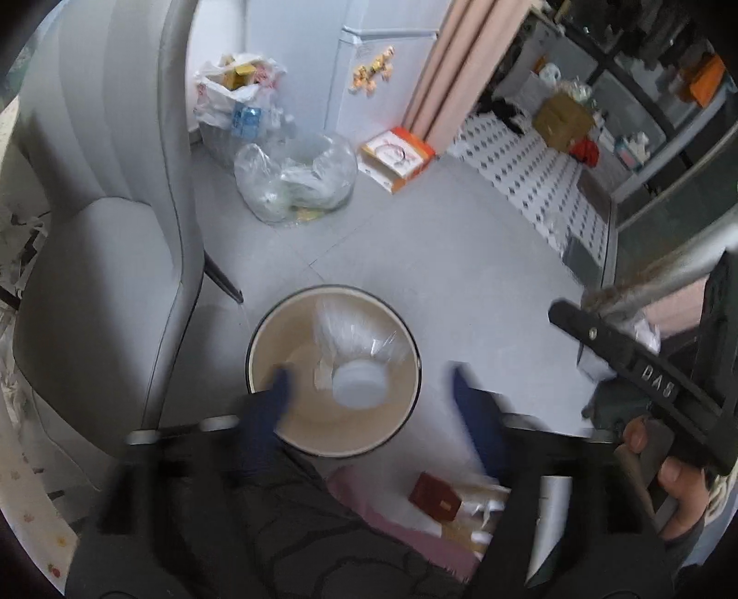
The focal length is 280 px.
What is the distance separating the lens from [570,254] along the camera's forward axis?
1.210m

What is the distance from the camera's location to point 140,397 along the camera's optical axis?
0.267m

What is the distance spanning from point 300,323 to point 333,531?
13.50 inches

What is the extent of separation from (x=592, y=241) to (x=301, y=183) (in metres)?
1.694

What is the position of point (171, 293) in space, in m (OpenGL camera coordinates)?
(-0.273, 0.002, -0.325)

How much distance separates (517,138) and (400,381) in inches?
75.01

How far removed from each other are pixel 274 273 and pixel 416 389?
60.2 cm

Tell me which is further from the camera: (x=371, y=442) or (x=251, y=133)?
(x=251, y=133)

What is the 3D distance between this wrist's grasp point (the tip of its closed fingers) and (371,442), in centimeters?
28.0

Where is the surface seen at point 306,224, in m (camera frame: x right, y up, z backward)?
(-0.205, 0.235, -0.905)

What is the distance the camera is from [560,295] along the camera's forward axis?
1.090 metres

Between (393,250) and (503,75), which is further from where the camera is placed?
(503,75)

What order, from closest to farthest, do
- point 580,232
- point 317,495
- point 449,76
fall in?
point 317,495 → point 449,76 → point 580,232

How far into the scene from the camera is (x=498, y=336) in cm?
93.4

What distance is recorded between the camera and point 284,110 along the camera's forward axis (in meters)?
0.830

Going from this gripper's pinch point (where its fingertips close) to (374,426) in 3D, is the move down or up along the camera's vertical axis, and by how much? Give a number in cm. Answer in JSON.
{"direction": "down", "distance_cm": 17.1}

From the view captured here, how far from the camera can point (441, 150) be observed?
1098mm

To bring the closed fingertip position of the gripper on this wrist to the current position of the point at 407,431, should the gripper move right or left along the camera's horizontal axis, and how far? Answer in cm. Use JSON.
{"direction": "right", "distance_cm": 11.2}

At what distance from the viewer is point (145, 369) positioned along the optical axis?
281 millimetres

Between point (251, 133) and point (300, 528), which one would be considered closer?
point (300, 528)

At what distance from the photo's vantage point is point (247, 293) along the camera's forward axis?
0.783m

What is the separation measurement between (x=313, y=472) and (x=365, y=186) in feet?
3.144

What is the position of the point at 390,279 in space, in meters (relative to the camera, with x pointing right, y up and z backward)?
(0.069, 0.050, -0.907)

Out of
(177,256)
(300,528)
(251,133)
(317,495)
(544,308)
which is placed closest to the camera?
(300,528)

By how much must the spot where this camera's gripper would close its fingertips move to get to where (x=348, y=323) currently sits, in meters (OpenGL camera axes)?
(-0.036, -0.015, -0.363)

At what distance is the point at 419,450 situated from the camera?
0.738 metres

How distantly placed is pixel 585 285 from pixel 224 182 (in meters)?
1.726
